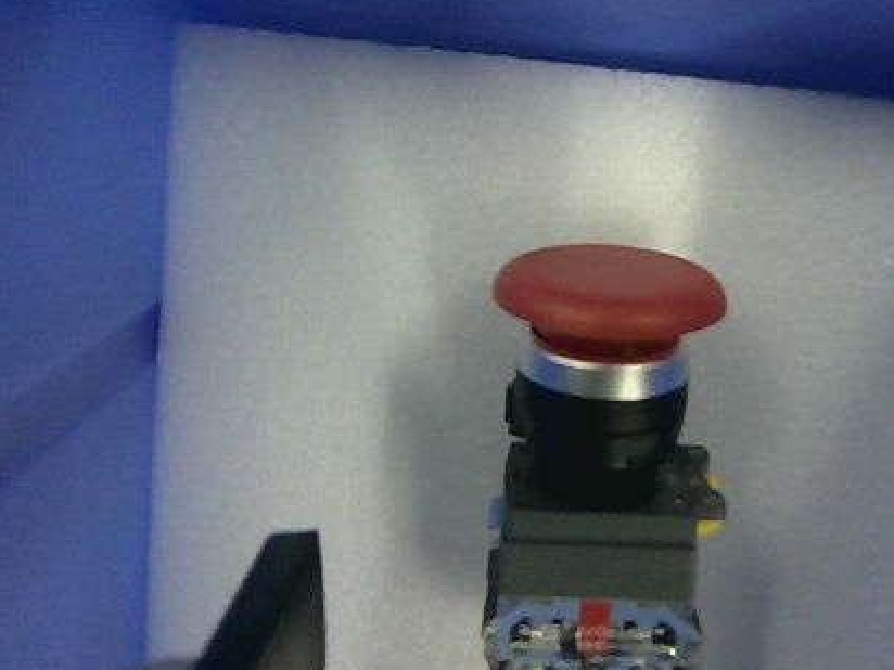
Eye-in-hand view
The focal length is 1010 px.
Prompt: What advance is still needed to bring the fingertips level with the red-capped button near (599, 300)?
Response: Estimated 0.006 m.

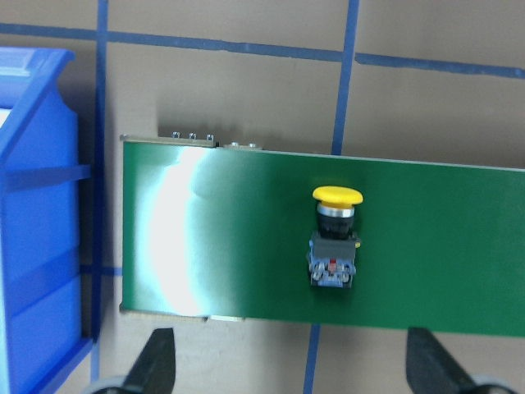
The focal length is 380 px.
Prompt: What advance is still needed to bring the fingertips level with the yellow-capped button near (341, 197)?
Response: Estimated 0.154 m.

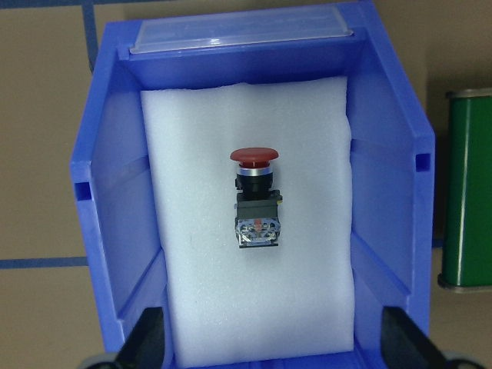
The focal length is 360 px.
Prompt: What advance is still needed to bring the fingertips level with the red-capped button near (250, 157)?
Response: Estimated 0.119 m.

